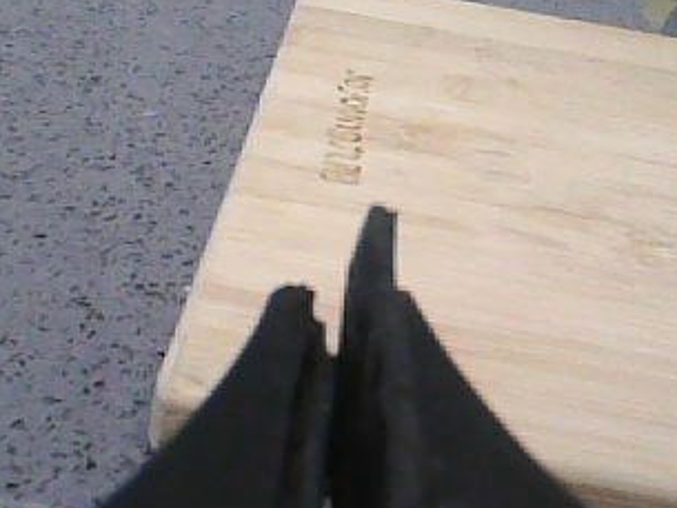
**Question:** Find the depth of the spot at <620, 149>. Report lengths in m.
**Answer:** approximately 0.314m

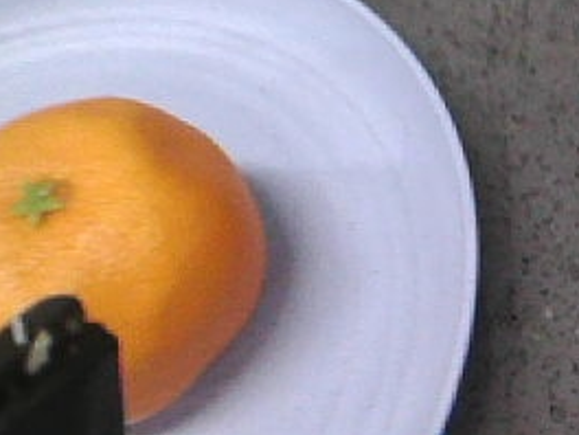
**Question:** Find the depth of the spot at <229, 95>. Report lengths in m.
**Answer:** approximately 0.314m

